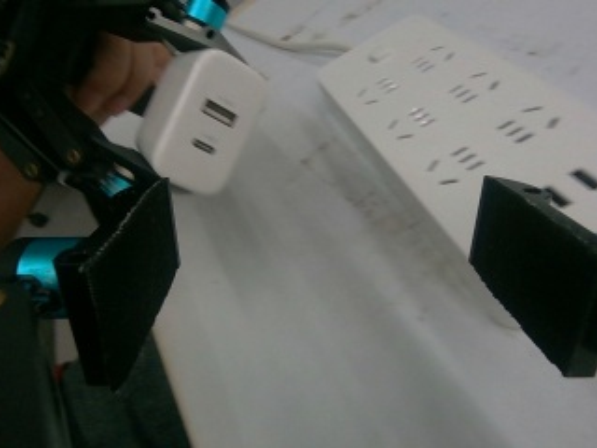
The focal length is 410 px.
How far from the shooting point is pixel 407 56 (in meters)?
0.260

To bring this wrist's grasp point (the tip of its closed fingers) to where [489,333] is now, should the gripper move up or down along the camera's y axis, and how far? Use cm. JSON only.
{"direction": "down", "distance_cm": 3.9}

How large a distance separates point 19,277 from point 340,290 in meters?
0.157

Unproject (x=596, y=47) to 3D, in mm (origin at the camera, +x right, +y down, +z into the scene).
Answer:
(176, -104, 241)

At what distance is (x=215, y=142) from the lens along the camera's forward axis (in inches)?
5.61

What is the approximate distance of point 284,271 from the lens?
0.235 metres

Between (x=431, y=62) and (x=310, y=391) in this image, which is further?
(x=431, y=62)

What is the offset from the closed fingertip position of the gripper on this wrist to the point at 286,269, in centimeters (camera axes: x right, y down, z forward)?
(-1.4, 2.0, 12.2)

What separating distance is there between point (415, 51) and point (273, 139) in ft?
0.392

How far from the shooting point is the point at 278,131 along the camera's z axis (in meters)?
0.321

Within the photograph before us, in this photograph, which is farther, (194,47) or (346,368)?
(346,368)

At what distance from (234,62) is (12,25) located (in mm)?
103

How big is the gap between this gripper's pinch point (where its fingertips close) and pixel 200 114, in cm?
6.4

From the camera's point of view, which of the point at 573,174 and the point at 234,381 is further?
the point at 234,381

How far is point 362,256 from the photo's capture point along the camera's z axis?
0.219 metres

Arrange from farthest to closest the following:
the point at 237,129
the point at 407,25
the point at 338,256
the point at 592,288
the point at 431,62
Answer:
the point at 407,25 > the point at 431,62 > the point at 338,256 > the point at 237,129 > the point at 592,288

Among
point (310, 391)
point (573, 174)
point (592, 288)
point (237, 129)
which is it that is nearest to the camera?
point (592, 288)

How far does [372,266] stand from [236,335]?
8.3 cm

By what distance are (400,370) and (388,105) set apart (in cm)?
14.8

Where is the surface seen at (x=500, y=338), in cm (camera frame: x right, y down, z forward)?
(8.3, 4.7, 16.7)

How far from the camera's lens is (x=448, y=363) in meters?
0.170

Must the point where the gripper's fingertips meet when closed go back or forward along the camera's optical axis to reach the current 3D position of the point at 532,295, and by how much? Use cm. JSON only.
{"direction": "back", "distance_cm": 2.3}

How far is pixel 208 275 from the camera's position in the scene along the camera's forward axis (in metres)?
0.258

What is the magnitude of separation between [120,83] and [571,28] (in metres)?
0.277

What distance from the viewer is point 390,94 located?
24.5 centimetres

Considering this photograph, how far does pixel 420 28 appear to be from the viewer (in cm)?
27.3

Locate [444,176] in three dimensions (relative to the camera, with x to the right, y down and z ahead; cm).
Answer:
(6.9, -2.2, 19.2)
